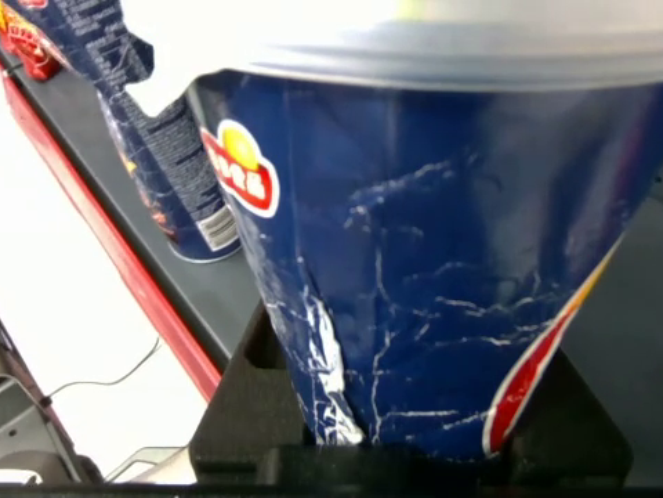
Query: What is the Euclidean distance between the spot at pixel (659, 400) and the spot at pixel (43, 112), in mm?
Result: ~593 mm
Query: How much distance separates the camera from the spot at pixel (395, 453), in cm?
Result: ~6.8 cm
